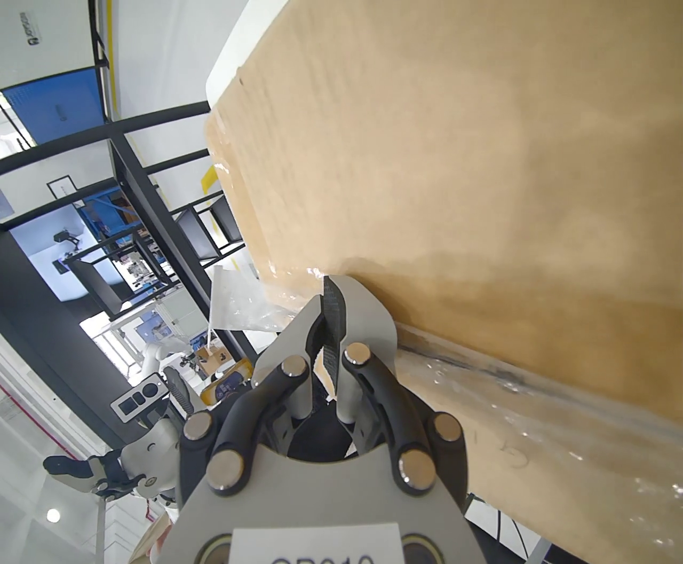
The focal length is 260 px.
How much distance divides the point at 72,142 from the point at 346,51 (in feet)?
2.10

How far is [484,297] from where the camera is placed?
0.252 ft

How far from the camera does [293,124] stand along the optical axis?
0.10m

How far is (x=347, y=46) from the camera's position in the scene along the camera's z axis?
0.07m

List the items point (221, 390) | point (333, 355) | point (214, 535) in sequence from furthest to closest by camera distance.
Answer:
1. point (221, 390)
2. point (333, 355)
3. point (214, 535)

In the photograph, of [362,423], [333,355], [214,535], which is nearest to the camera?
[214,535]

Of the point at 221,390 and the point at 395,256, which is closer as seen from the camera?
the point at 395,256

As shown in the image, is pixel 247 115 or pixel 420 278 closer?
pixel 420 278

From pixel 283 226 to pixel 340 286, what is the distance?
6.1 cm

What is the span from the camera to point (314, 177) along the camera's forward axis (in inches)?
4.22

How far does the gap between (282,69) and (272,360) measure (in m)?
0.11

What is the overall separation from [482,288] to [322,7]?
0.09m

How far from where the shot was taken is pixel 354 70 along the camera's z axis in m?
0.07

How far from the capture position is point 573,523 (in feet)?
0.30

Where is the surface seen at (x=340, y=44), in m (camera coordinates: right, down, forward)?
(0.002, -0.069, 0.070)

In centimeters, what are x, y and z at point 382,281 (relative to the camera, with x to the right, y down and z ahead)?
(2.0, -0.1, 10.8)

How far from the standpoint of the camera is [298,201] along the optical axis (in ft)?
0.41

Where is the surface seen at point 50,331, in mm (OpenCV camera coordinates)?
(-611, 99, 528)

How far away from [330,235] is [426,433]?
84 millimetres

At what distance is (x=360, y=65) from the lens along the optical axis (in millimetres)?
69

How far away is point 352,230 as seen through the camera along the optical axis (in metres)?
0.11

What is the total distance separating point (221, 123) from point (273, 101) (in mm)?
55

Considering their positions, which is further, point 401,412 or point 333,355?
point 333,355
